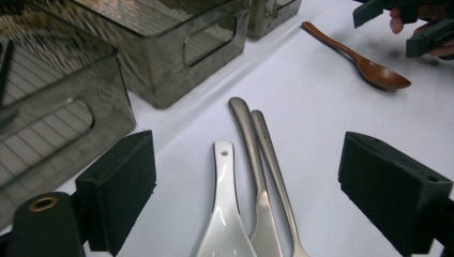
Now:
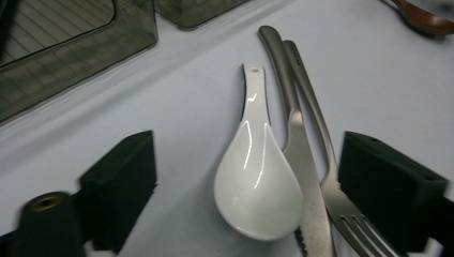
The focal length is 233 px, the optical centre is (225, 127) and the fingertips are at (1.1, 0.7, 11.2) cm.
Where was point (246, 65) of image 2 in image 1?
[217, 148]
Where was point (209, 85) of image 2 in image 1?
[184, 168]
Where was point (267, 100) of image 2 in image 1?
[235, 184]
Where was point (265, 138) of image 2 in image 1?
[234, 226]
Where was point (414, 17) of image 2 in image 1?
[368, 71]
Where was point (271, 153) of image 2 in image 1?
[240, 243]
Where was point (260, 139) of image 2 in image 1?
[230, 229]
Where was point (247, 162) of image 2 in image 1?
[219, 256]
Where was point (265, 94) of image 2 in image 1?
[233, 179]
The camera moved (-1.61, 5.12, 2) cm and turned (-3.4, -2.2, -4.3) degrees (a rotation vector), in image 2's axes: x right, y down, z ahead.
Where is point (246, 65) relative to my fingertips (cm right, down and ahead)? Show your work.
Match in image 1: (217, 148)
Lens distortion: small
Without the rotation = (217, 148) rotated by (3.4, 2.2, 4.3) degrees = (225, 134)
Shift in y = 134 - 65 = 69 px
Pixels from centre = 134 - 127 = 7 px
Depth = (focal length * move down - pixels from centre * move ahead) / shift = (233 * 5.12 - 7 * 2) / 69 = (1192.96 - 14) / 69 = 1178.96 / 69 = 17.1 cm
Right of the camera = (x - centre x) * depth / focal length = (246 - 225) * 17.1 / 233 = 1.5 cm
Down from the camera = (y - centre y) * depth / focal length = (65 - 127) * 17.1 / 233 = -4.6 cm
From the fingertips = (right, down, depth) - fingertips = (1.5, -4.6, 17.1) - (1.1, 0.7, 11.2) = (0.4, -5.3, 5.9) cm
Would the fingertips close on that exact spot? no
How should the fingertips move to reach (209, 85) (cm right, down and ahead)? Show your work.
Match in image 1: (184, 168)
Lens distortion: small
Without the rotation = (184, 168) rotated by (3.4, 2.2, 4.3) degrees = (191, 151)
Shift in y = 151 - 85 = 66 px
Pixels from centre = 151 - 127 = 24 px
Depth = (focal length * move down - pixels from centre * move ahead) / shift = (233 * 5.12 - 24 * 2) / 66 = (1192.96 - 48) / 66 = 1144.96 / 66 = 17.3 cm
Right of the camera = (x - centre x) * depth / focal length = (209 - 225) * 17.3 / 233 = -1.2 cm
Down from the camera = (y - centre y) * depth / focal length = (85 - 127) * 17.3 / 233 = -3.1 cm
From the fingertips = (right, down, depth) - fingertips = (-1.2, -3.1, 17.3) - (1.1, 0.7, 11.2) = (-2.3, -3.8, 6.1) cm
Would the fingertips close on that exact spot? no
